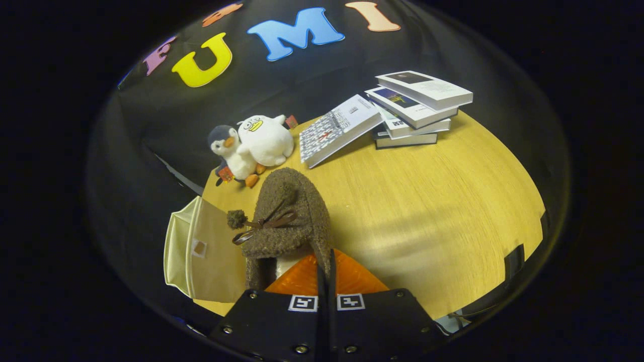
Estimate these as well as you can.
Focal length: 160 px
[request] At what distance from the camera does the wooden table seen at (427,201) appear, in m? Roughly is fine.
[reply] 0.28
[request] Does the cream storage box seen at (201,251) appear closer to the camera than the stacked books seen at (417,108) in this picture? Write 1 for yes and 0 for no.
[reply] 1
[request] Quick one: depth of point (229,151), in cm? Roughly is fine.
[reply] 42
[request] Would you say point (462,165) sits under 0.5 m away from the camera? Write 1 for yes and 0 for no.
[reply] 1
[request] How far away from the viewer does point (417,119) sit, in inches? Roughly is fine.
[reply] 11
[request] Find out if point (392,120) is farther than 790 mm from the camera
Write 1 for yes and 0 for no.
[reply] 0
